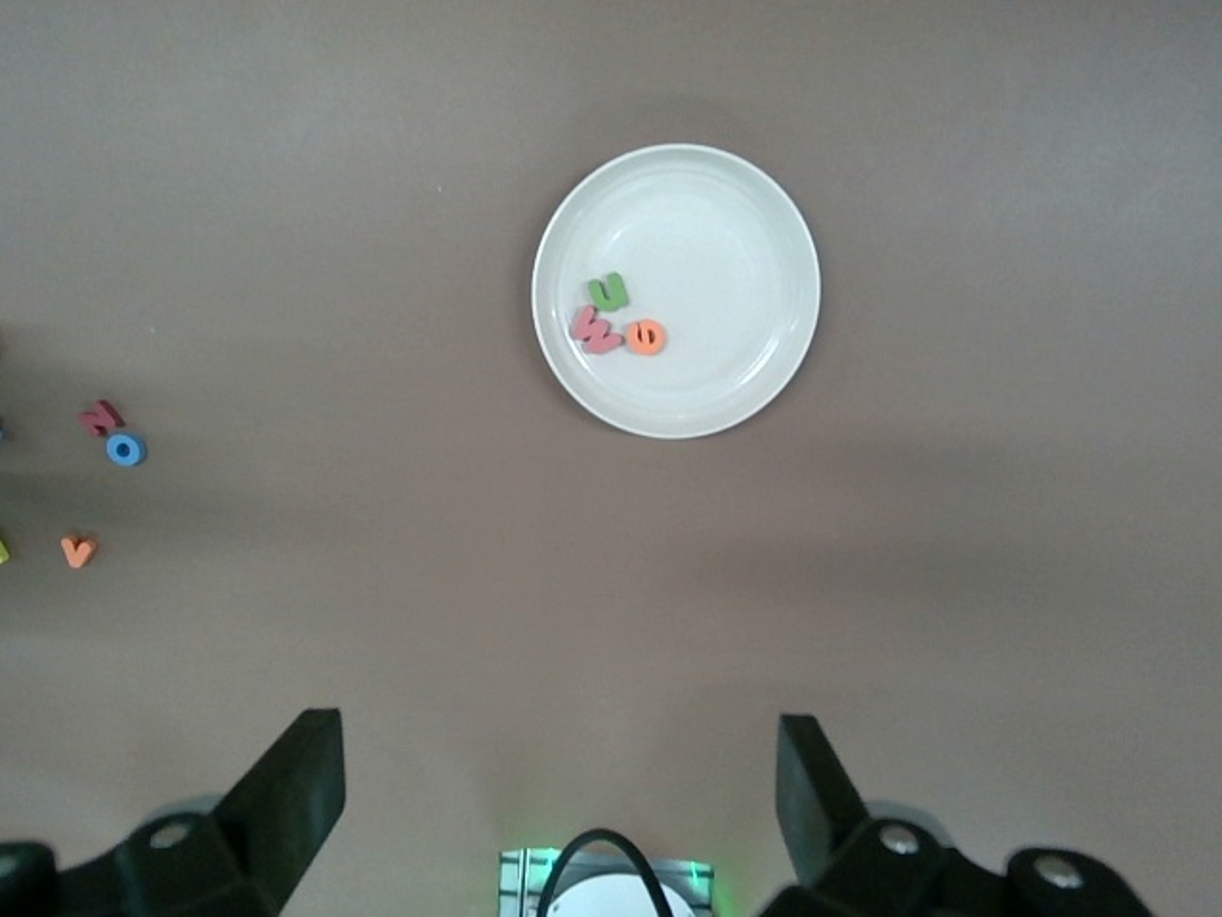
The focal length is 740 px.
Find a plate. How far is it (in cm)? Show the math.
Location: (711, 247)
Endpoints: (676, 146), (676, 438)
Size in pixels = 438 - 146 = 292 px
Actual size ~ 19.9 cm
Depth = focal length * actual size / size in pixels = 740 * 19.9 / 292 = 50.4 cm
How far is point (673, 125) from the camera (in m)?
0.50
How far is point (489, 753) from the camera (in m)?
0.65
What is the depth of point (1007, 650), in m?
0.61
